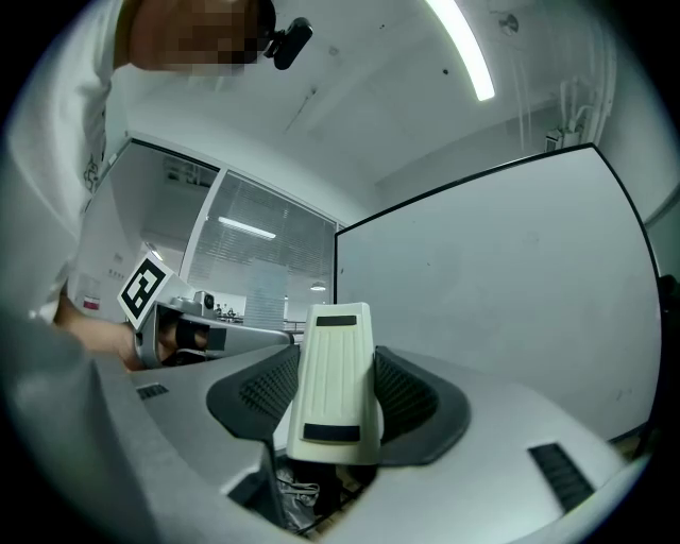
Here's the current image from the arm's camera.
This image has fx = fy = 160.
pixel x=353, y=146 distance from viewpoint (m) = 2.1
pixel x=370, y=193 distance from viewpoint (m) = 2.6
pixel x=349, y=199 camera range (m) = 2.1
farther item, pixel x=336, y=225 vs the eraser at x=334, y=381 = pixel x=336, y=225
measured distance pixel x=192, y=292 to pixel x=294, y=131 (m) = 2.2
